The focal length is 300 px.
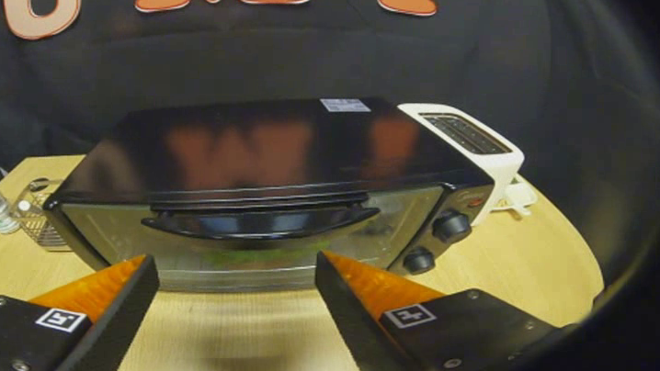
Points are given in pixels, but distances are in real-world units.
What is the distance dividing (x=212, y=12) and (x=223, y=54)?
4.29 inches

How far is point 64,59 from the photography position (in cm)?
41.9

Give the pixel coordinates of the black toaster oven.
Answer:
(275, 183)

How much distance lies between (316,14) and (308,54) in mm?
105

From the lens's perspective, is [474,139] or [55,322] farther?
[474,139]

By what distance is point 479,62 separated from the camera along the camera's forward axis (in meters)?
0.69

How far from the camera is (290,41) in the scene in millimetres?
558

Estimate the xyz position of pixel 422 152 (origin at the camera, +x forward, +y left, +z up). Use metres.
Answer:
(0.266, -0.086, 0.031)

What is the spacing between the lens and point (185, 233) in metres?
0.17

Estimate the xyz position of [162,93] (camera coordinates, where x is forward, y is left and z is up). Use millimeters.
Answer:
(560, 363, 236)

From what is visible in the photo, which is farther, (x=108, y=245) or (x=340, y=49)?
(x=340, y=49)

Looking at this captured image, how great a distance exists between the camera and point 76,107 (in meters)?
0.51

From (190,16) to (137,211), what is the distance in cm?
51.8

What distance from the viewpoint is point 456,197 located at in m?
0.24

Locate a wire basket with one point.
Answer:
(40, 223)

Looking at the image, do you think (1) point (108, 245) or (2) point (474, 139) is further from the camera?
(2) point (474, 139)

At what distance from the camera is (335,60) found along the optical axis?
0.61m

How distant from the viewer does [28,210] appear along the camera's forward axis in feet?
0.64

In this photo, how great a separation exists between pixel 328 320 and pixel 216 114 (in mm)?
296
